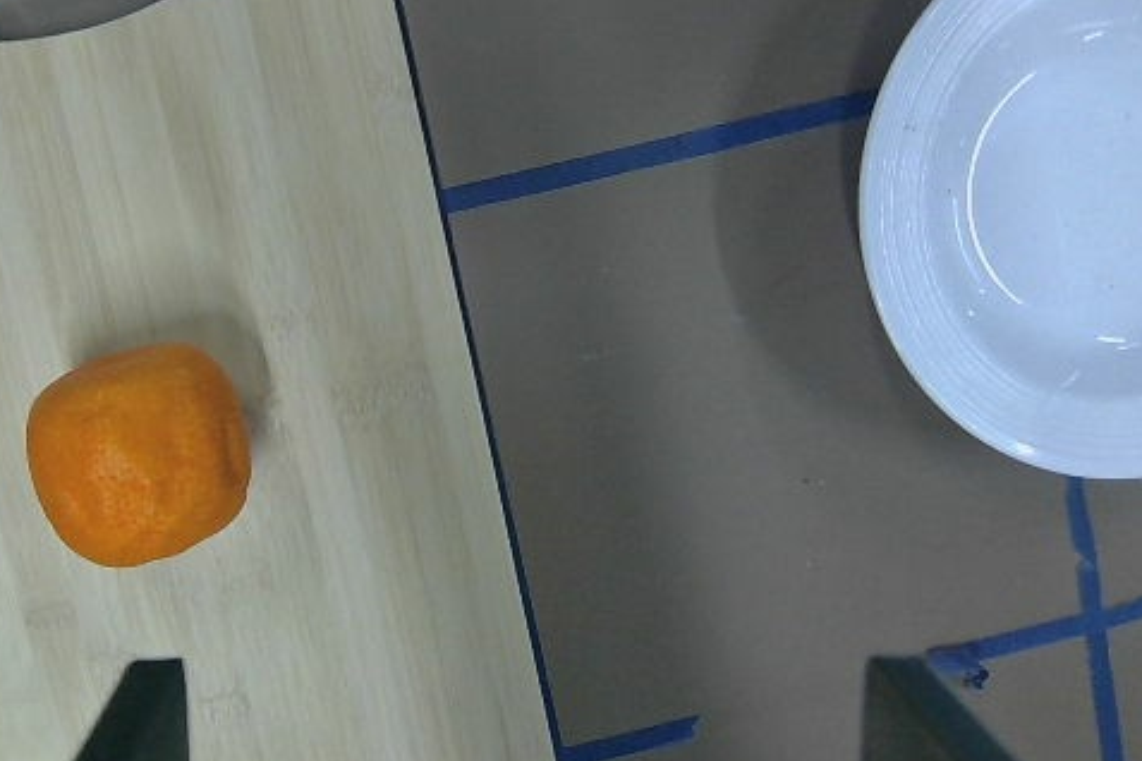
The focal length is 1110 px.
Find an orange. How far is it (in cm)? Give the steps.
Pixel: (140, 434)
Endpoints: (35, 483), (246, 427)
Size in pixels = √((246 − 35)² + (483 − 427)²) = 218 px
Real size ≈ 7.0 cm
Distance from the camera = focal length × real size ÷ size in pixels = 1110 × 7.0 ÷ 218 = 35.6 cm
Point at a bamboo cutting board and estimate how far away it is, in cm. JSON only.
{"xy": [197, 171], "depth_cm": 41.5}
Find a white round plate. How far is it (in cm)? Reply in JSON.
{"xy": [1028, 142], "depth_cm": 43.9}
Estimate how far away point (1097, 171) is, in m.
0.444
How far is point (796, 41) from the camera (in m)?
0.435
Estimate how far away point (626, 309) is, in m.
0.442
